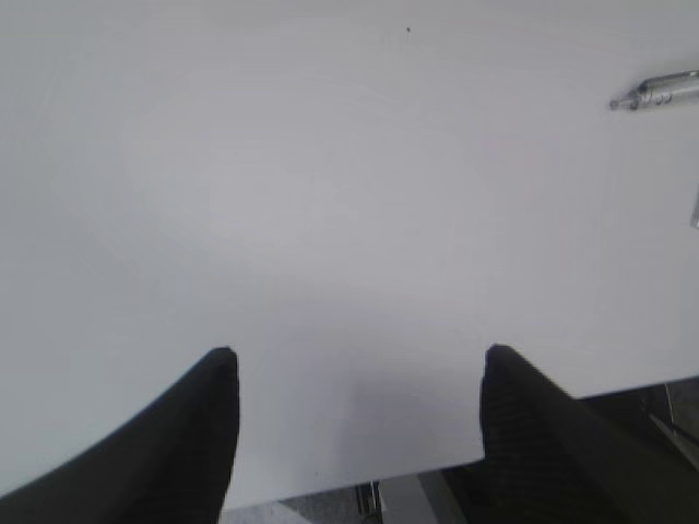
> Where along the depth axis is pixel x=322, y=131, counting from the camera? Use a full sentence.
Looking through the camera, pixel x=322, y=131 is about 0.310 metres away.
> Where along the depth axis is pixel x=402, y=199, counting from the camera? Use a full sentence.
Looking through the camera, pixel x=402, y=199 is about 0.311 metres away.
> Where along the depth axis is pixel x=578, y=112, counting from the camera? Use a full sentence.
Looking through the camera, pixel x=578, y=112 is about 0.318 metres away.
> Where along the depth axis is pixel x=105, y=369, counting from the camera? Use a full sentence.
Looking through the camera, pixel x=105, y=369 is about 0.300 metres away.
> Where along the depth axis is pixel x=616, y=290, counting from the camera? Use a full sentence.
Looking through the camera, pixel x=616, y=290 is about 0.315 metres away.
